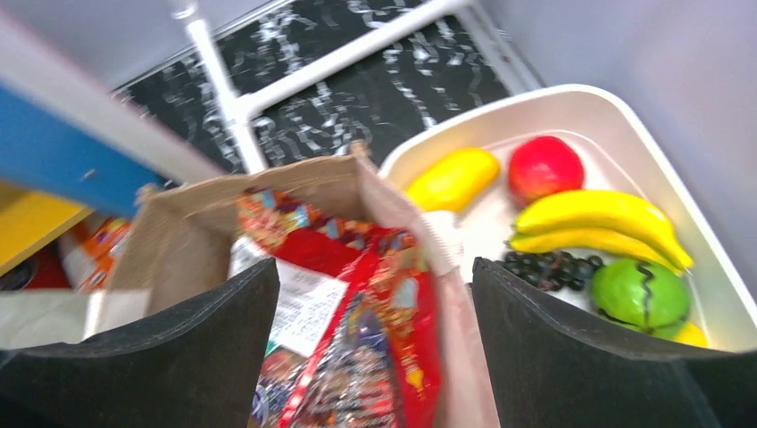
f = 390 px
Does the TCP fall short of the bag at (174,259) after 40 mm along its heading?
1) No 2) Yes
2) Yes
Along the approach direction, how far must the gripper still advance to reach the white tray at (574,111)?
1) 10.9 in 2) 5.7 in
1) 10.9 in
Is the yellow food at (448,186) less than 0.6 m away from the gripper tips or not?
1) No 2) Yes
2) Yes
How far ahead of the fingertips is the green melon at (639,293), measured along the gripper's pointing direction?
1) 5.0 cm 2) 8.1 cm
2) 8.1 cm
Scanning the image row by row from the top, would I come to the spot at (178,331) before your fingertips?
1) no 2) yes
1) no
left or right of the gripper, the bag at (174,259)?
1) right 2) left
2) left
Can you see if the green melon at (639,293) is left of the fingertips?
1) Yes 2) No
2) No
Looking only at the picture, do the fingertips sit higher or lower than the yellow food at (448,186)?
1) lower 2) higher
1) lower
